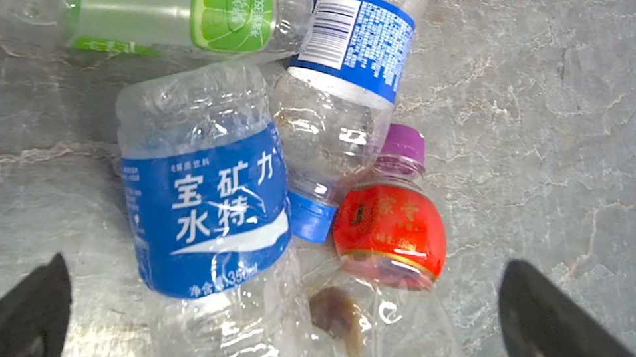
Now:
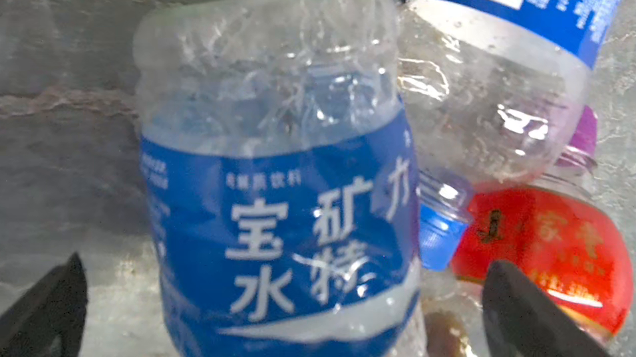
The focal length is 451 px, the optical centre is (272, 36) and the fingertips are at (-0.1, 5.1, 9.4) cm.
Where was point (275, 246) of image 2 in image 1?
[197, 198]
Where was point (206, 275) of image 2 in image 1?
[161, 222]
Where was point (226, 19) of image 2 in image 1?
[167, 86]
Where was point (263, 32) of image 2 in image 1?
[186, 90]
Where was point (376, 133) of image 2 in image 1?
[249, 139]
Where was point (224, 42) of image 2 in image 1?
[166, 97]
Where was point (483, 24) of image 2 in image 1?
[321, 79]
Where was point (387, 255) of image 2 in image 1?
[260, 205]
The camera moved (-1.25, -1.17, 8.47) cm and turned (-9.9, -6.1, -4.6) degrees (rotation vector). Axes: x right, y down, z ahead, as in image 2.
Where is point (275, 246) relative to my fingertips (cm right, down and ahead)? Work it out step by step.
In image 1: (197, 198)
Lens distortion: small
Corrected for the turn = (197, 198) rotated by (9.9, 6.1, 4.6) degrees = (239, 109)
Disparity in y = 109 - 246 = -137 px
Pixels from centre = 109 - 36 = 73 px
Depth = (focal length · move down - pixels from centre · move ahead) / disparity = (451 · (-1.17) - 73 · 8.47) / (-137) = (-527.67 - 618.31) / (-137) = -1145.98 / (-137) = 8.4 cm
Right of the camera ≈ 0.0 cm
Down from the camera ≈ 3.7 cm
Offset = (right, down, depth) - fingertips = (0.0, 3.7, 8.4) - (-0.1, 5.1, 9.4) = (0.1, -1.4, -1.0) cm
Would closing now pinch that exact spot? maybe
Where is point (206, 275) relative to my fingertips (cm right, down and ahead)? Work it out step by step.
In image 1: (161, 222)
Lens distortion: small
Corrected for the turn = (161, 222) rotated by (9.9, 6.1, 4.6) degrees = (205, 126)
Disparity in y = 126 - 275 = -149 px
Pixels from centre = 126 - 36 = 90 px
Depth = (focal length · move down - pixels from centre · move ahead) / disparity = (451 · (-1.17) - 90 · 8.47) / (-149) = (-527.67 - 762.3) / (-149) = -1289.97 / (-149) = 8.7 cm
Right of the camera ≈ -1.3 cm
Down from the camera ≈ 4.3 cm
Offset = (right, down, depth) - fingertips = (-1.3, 4.3, 8.7) - (-0.1, 5.1, 9.4) = (-1.2, -0.8, -0.7) cm
Would closing now pinch that exact spot? maybe
